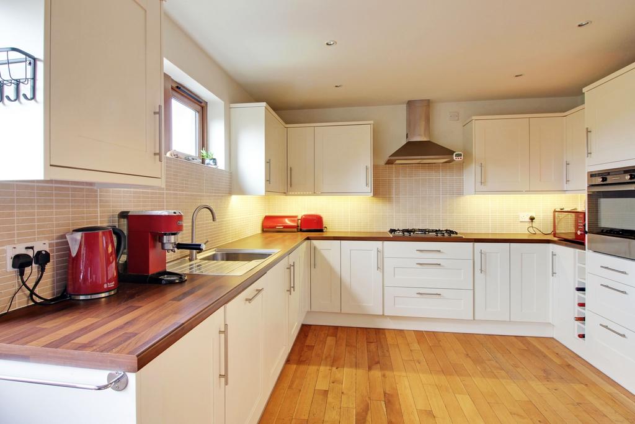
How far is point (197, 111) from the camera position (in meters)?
2.51

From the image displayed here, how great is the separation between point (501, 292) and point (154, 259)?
2.91m

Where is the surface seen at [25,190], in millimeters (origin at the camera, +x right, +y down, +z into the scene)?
(-995, -74, 1041)

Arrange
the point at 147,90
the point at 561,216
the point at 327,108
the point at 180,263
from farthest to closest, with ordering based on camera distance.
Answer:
the point at 327,108 > the point at 561,216 > the point at 180,263 > the point at 147,90

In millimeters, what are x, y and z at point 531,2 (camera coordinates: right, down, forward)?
(1208, -1182, 1725)

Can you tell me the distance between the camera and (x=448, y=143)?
11.4 feet

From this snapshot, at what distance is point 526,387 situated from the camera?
2053 mm

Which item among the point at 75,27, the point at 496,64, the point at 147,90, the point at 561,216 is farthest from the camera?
the point at 561,216

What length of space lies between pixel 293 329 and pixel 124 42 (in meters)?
2.11

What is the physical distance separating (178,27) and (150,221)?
135cm

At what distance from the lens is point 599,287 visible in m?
2.18

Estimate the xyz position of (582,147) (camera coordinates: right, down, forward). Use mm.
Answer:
(2465, -600, 2844)

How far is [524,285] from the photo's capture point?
2824 millimetres

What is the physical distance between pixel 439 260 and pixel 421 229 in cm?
53

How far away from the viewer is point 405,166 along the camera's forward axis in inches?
139

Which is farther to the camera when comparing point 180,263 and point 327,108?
point 327,108

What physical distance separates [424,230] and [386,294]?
827 mm

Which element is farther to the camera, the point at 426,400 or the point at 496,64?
the point at 496,64

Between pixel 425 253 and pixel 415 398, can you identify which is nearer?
pixel 415 398

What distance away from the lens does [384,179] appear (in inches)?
140

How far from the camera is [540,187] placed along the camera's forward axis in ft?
10.00

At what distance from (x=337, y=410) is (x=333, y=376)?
1.16ft

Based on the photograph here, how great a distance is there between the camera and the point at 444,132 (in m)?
3.47
